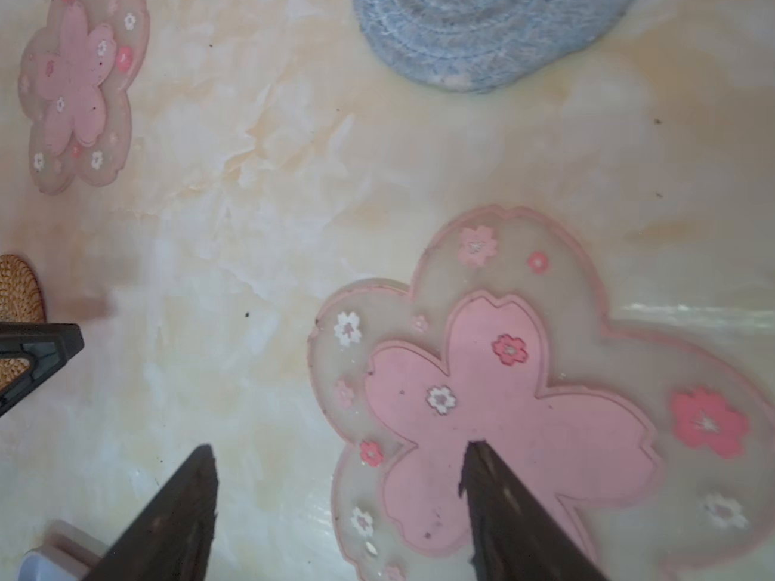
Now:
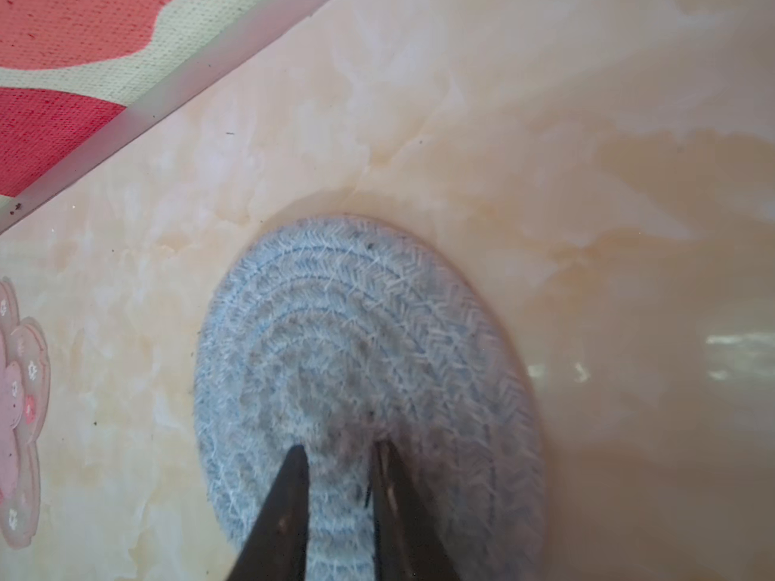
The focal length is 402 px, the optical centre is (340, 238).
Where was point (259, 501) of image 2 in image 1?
[415, 10]
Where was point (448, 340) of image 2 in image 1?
out of view
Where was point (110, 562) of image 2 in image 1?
[223, 148]
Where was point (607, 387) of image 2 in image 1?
out of view
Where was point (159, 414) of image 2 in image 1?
[294, 9]
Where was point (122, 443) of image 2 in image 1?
[244, 49]
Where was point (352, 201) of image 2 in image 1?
out of view
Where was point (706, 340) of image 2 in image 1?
out of view
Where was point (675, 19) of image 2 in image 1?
out of view
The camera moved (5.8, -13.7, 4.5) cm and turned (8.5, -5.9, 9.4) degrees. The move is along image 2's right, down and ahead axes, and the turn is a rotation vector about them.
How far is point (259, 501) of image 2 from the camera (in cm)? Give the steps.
In image 1: (415, 10)
Lens distortion: small, but non-square pixels can throw off triangulation
Depth ≈ 11.9 cm
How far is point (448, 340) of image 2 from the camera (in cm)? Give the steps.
In image 1: out of view, so can't triangulate
Depth ≈ 9.0 cm
